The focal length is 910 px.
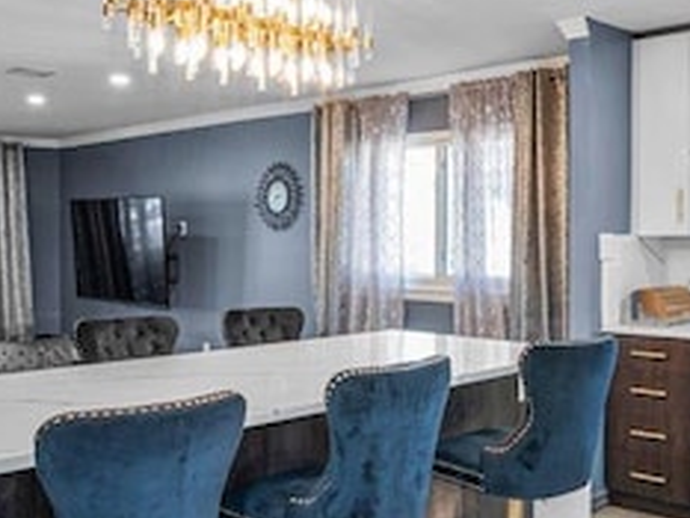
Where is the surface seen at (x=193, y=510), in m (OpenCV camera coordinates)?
(-0.30, 0.52, 1.89)

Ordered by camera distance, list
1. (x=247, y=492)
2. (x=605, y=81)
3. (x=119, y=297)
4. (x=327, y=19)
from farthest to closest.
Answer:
(x=119, y=297)
(x=605, y=81)
(x=327, y=19)
(x=247, y=492)

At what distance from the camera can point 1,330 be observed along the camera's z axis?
385 inches

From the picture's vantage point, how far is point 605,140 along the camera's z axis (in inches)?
179

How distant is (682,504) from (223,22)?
9.97 ft

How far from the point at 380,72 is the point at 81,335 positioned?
2885 mm

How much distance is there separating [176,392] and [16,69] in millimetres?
4208

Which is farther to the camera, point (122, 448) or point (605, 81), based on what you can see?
point (605, 81)

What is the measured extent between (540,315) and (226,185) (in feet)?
11.6

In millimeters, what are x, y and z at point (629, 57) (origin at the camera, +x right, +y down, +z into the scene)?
(1519, -1071, 4715)

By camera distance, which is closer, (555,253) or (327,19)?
(327,19)

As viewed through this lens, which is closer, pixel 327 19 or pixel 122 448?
pixel 122 448

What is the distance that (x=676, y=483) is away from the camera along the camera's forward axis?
13.9 ft

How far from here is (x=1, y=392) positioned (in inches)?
106

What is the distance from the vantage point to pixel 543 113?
17.4 ft

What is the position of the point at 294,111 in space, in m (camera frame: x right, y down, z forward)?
(-0.38, -1.18, 7.23)

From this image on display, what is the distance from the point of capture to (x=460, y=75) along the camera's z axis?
5.85m

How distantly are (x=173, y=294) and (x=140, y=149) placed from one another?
1545 millimetres

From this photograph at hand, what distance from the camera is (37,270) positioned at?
33.7 ft

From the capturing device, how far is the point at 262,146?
753cm

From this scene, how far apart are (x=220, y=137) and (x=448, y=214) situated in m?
2.74

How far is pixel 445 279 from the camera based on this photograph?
20.1ft

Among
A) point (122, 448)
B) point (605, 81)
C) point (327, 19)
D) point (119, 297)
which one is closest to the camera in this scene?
point (122, 448)
